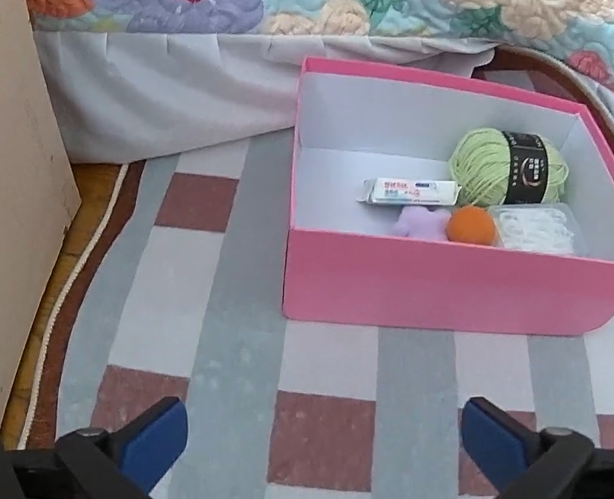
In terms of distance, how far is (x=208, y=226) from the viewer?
0.43m

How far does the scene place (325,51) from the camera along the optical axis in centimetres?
46.1

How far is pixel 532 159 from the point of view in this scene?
0.42 meters

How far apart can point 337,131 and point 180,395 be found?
291mm

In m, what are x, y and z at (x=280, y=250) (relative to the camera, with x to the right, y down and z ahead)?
(-0.022, 0.000, 0.422)

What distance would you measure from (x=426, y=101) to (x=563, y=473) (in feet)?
1.38

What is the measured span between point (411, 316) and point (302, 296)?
8.7 cm

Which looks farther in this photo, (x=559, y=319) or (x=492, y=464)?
(x=559, y=319)

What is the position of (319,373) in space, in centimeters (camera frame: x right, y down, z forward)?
(0.9, 9.1, 35.6)

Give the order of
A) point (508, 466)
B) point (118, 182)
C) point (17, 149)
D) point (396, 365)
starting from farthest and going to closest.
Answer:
point (118, 182)
point (396, 365)
point (17, 149)
point (508, 466)

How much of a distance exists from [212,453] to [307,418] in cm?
7.1

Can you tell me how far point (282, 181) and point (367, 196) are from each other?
0.08 metres

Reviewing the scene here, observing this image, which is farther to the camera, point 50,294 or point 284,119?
point 284,119

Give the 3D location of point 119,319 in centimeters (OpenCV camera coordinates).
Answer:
(-14.8, 5.3, 36.6)

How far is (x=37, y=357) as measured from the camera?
33.8 centimetres

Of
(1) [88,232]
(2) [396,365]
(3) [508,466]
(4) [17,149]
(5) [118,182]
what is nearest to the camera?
(3) [508,466]

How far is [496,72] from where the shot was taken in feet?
1.68

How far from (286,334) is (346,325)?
0.05 meters

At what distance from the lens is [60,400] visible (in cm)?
32.0

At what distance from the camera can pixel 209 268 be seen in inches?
15.94

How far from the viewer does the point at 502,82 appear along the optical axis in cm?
51.4

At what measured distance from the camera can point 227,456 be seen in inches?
12.24

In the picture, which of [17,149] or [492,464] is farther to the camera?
[17,149]
